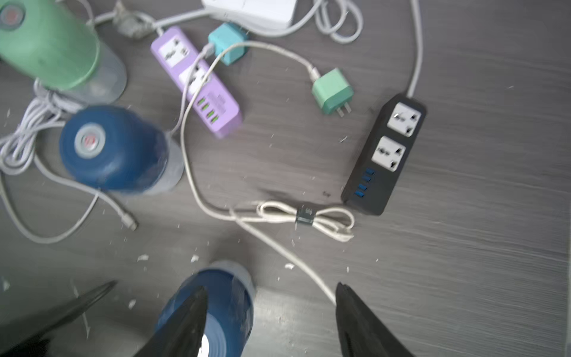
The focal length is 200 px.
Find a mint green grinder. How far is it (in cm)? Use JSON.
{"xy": [50, 45], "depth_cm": 21.3}
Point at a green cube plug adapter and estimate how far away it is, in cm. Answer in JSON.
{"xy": [332, 91], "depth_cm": 28.0}
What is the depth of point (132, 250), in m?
0.294
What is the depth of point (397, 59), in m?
0.308
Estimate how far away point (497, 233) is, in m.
0.276
